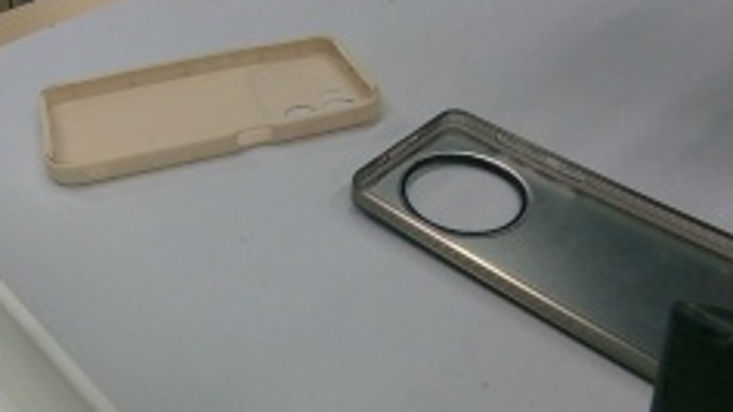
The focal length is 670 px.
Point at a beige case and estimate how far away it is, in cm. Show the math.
Position in the image: (184, 113)
Opposite edges: (43, 140), (364, 73)
Size in the image = √((364 − 43)² + (140 − 73)²) = 328 px
Real size ≈ 17.1 cm
Depth = focal length × real size ÷ size in the image = 670 × 17.1 ÷ 328 = 34.9 cm
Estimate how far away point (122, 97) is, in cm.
36.6
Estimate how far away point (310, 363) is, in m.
0.233
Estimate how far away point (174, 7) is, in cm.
44.7
